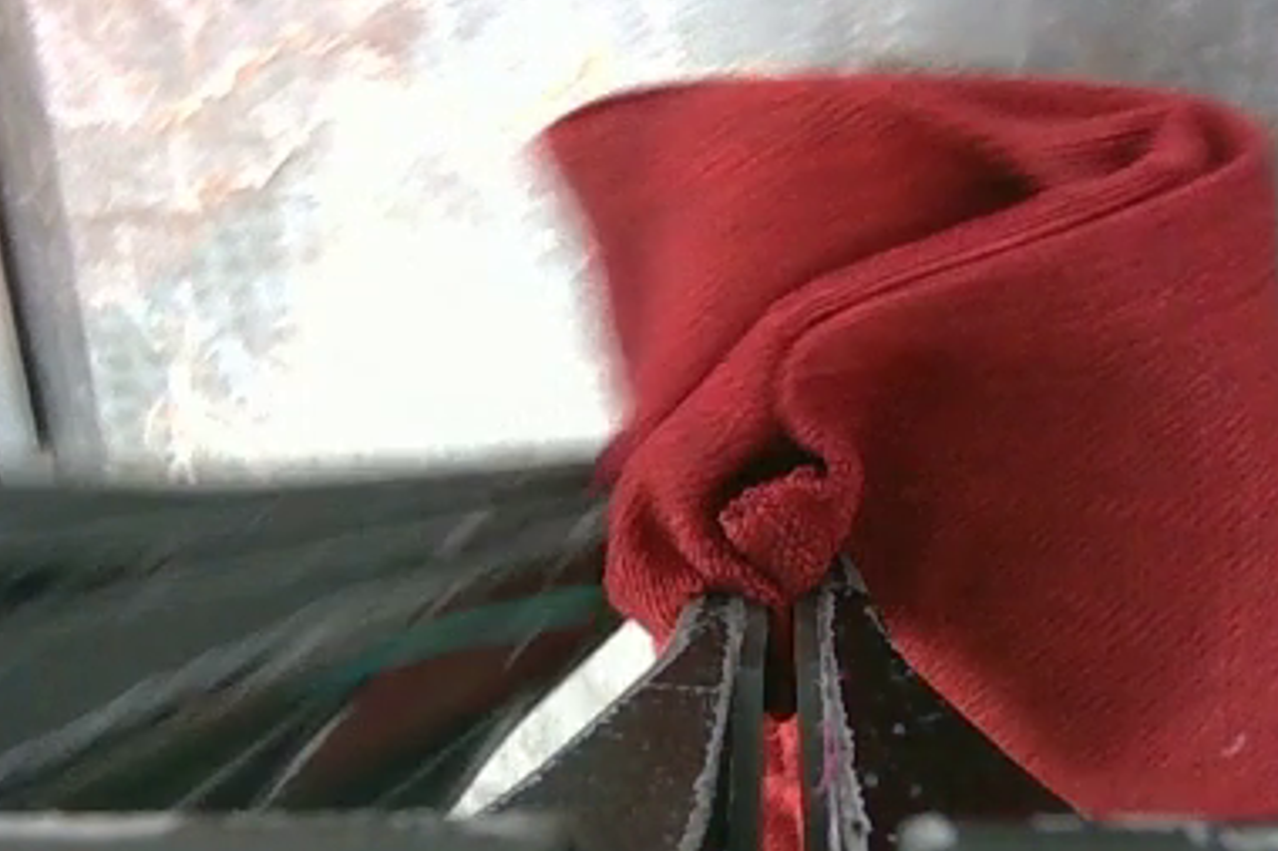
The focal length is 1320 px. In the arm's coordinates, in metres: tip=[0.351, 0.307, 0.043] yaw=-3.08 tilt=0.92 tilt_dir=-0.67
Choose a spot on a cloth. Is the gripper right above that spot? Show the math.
Cloth: pixel (956, 324)
Where the gripper would land: (787, 577)
Gap right in the image ≈ 0.023 m
Gap up in the image ≈ 0.033 m
Image right, in the arm's axes = (cos(yaw), sin(yaw)) = (cos(-3.08), sin(-3.08)) = (-0.998, -0.062)
Image up, in the arm's axes = (-sin(yaw), cos(yaw)) = (0.062, -0.998)
Move = gap right · image right + gap up · image up = 0.023 · (-0.998, -0.062) + 0.033 · (0.062, -0.998) = (-0.021, -0.034) m
New position = tip + move = (0.351, 0.307) + (-0.021, -0.034) = (0.330, 0.273) m
Distance to move = √((-0.021)² + (-0.034)²) = 0.040 m
Lined up (within 0.02 m)? 0.040 ≥ 0.02, so no
